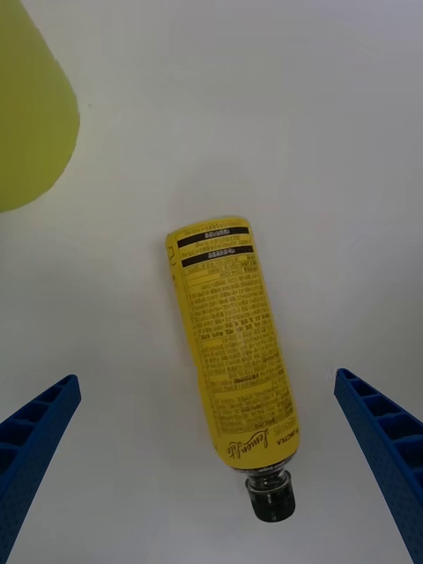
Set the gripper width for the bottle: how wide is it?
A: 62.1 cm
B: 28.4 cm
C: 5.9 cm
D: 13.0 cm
C
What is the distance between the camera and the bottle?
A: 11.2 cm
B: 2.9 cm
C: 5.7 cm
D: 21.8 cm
D
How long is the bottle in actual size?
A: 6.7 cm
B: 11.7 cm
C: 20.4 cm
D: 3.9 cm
C
